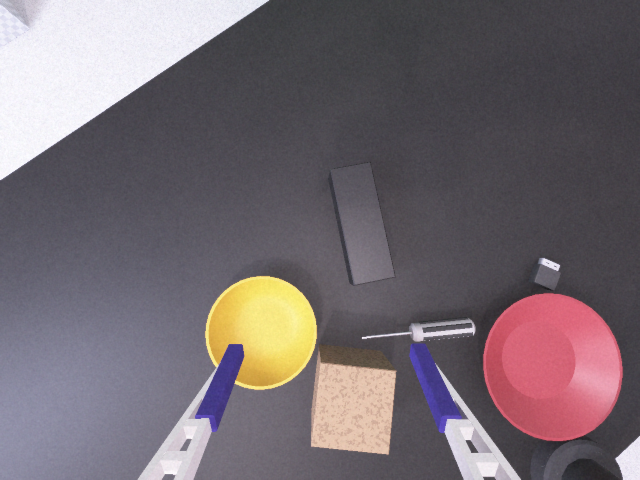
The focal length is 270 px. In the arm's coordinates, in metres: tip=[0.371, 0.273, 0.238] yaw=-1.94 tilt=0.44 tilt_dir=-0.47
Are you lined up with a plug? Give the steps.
Plug: at (545, 274)
Going straight down, the gripper lands at: (318, 300)
Gap right in the image: about 0.267 m
Gap up in the image: about 0.030 m
Image right, in the arm's axes = (cos(yaw), sin(yaw)) = (cos(-1.94), sin(-1.94)) = (-0.361, -0.933)
Image up, in the arm's axes = (-sin(yaw), cos(yaw)) = (0.933, -0.361)
Move = gap right * image right + gap up * image up = 0.267 * (-0.361, -0.933) + 0.030 * (0.933, -0.361) = (-0.068, -0.260) m
Target = tip + move = (0.371, 0.273) + (-0.068, -0.260) = (0.303, 0.013) m
Length of the move = sqrt((-0.068)^2 + (-0.260)^2) = 0.269 m
Lined up (within 0.02 m)? 0.269 >= 0.02, so no
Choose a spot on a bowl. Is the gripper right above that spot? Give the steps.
Bowl: at (263, 330)
Going straight down, the gripper lands at: (318, 300)
Gap right in the image: about -0.063 m
Gap up in the image: about -0.032 m
Image right, in the arm's axes = (cos(yaw), sin(yaw)) = (cos(-1.94), sin(-1.94)) = (-0.361, -0.933)
Image up, in the arm's axes = (-sin(yaw), cos(yaw)) = (0.933, -0.361)
Move = gap right * image right + gap up * image up = -0.063 * (-0.361, -0.933) + (-0.032) * (0.933, -0.361) = (-0.007, 0.070) m
Target = tip + move = (0.371, 0.273) + (-0.007, 0.070) = (0.364, 0.343) m
Length of the move = sqrt((-0.007)^2 + 0.070^2) = 0.070 m
Lined up (within 0.02 m)? 0.070 >= 0.02, so no
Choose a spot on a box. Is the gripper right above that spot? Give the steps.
Box: at (352, 400)
Going straight down, the gripper lands at: (318, 300)
Gap right in the image: about 0.030 m
Gap up in the image: about -0.084 m
Image right, in the arm's axes = (cos(yaw), sin(yaw)) = (cos(-1.94), sin(-1.94)) = (-0.361, -0.933)
Image up, in the arm's axes = (-sin(yaw), cos(yaw)) = (0.933, -0.361)
Move = gap right * image right + gap up * image up = 0.030 * (-0.361, -0.933) + (-0.084) * (0.933, -0.361) = (-0.089, 0.002) m
Target = tip + move = (0.371, 0.273) + (-0.089, 0.002) = (0.282, 0.275) m
Length of the move = sqrt((-0.089)^2 + 0.002^2) = 0.089 m
Lined up (within 0.02 m)? 0.089 >= 0.02, so no
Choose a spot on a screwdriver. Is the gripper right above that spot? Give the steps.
Screwdriver: at (435, 330)
Going straight down, the gripper lands at: (318, 300)
Gap right in the image: about 0.128 m
Gap up in the image: about -0.030 m
Image right, in the arm's axes = (cos(yaw), sin(yaw)) = (cos(-1.94), sin(-1.94)) = (-0.361, -0.933)
Image up, in the arm's axes = (-sin(yaw), cos(yaw)) = (0.933, -0.361)
Move = gap right * image right + gap up * image up = 0.128 * (-0.361, -0.933) + (-0.030) * (0.933, -0.361) = (-0.074, -0.109) m
Target = tip + move = (0.371, 0.273) + (-0.074, -0.109) = (0.297, 0.164) m
Length of the move = sqrt((-0.074)^2 + (-0.109)^2) = 0.132 m
Lined up (within 0.02 m)? 0.132 >= 0.02, so no
